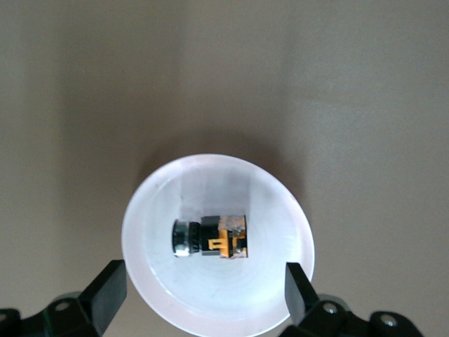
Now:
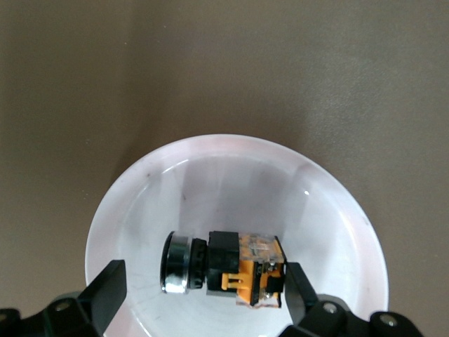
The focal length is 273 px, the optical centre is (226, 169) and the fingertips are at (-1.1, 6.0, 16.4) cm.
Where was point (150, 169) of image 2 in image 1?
[157, 181]
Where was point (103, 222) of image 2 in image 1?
[130, 220]
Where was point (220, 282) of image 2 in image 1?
[208, 245]
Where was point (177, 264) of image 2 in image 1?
[181, 238]
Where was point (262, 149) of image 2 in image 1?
[227, 161]
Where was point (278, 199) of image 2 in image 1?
[242, 191]
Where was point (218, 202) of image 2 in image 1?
[205, 197]
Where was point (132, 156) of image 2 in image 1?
[145, 172]
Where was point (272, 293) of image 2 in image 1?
[241, 249]
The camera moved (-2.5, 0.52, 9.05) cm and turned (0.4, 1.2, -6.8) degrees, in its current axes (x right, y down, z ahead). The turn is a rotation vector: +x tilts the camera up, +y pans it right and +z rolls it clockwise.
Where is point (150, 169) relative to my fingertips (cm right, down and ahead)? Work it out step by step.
Same point in image 1: (157, 181)
Lens distortion: small
With the camera's turn undone = (157, 181) rotated by (-0.4, -1.2, 6.8) degrees = (150, 174)
Disparity in y = 174 - 169 = 5 px, too small to triangulate
Depth ≈ 17.4 cm
Right of the camera = (x - centre x) × depth / focal length = (150 - 226) × 17.4 / 273 = -4.8 cm
Down from the camera = (y - centre y) × depth / focal length = (169 - 169) × 17.4 / 273 = 0.0 cm
From the fingertips = (right, down, depth) - fingertips = (-4.8, 0.0, 17.4) - (-1.1, 6.0, 16.4) = (-3.7, -6.0, 1.0) cm
Would closing now pinch that exact spot? no
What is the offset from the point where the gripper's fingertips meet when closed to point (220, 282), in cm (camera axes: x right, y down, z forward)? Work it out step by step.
Same point in image 1: (208, 245)
Lens distortion: small
With the camera's turn undone = (208, 245) rotated by (-0.4, -1.2, 6.8) degrees = (193, 244)
Disparity in y = 244 - 282 = -38 px
Pixels from centre = 244 - 169 = 75 px
Depth = (focal length × move down - pixels from centre × move ahead) / disparity = (273 × 0.52 - 75 × 9.05) / (-38) = (141.96 - 678.75) / (-38) = -536.79 / (-38) = 14.1 cm
Right of the camera = (x - centre x) × depth / focal length = (220 - 226) × 14.1 / 273 = -0.3 cm
Down from the camera = (y - centre y) × depth / focal length = (282 - 169) × 14.1 / 273 = 5.8 cm
From the fingertips = (right, down, depth) - fingertips = (-0.3, 5.8, 14.1) - (-1.1, 6.0, 16.4) = (0.8, -0.2, -2.3) cm
Would closing now pinch that exact spot? yes
